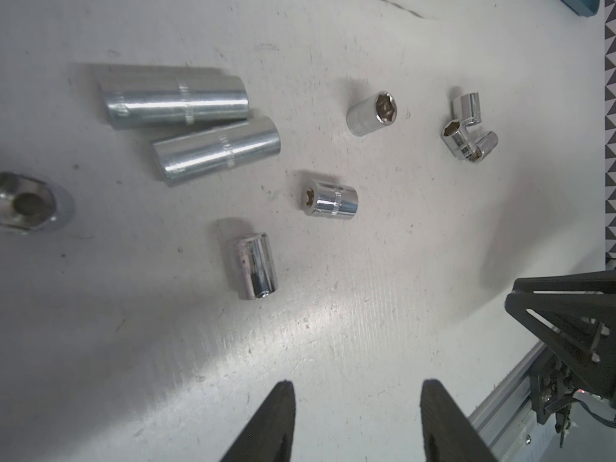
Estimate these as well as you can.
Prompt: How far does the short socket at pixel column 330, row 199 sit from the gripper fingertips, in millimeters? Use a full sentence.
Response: The distance separating the short socket at pixel column 330, row 199 from the fingertips is 76mm.

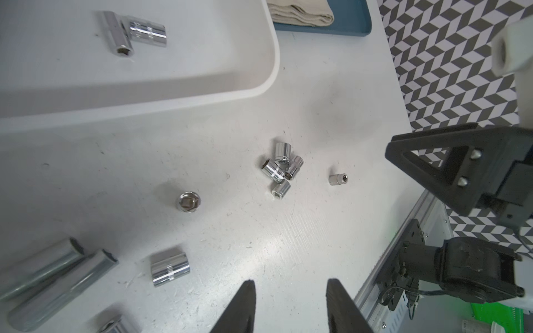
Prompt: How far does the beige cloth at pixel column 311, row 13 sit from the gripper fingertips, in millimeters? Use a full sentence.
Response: The distance separating the beige cloth at pixel column 311, row 13 from the fingertips is 319mm.

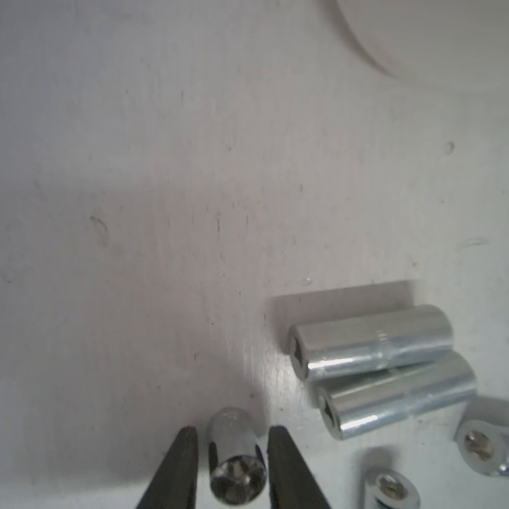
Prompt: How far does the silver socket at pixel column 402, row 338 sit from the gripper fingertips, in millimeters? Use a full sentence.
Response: The distance separating the silver socket at pixel column 402, row 338 from the fingertips is 66mm.

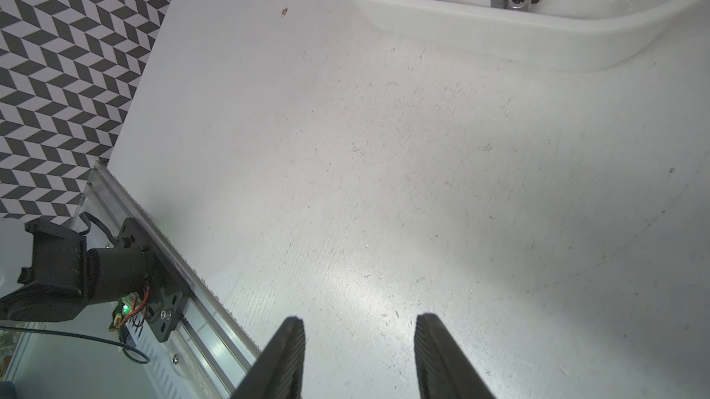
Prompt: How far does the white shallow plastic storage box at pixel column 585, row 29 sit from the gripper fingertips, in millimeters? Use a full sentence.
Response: The distance separating the white shallow plastic storage box at pixel column 585, row 29 from the fingertips is 160mm.

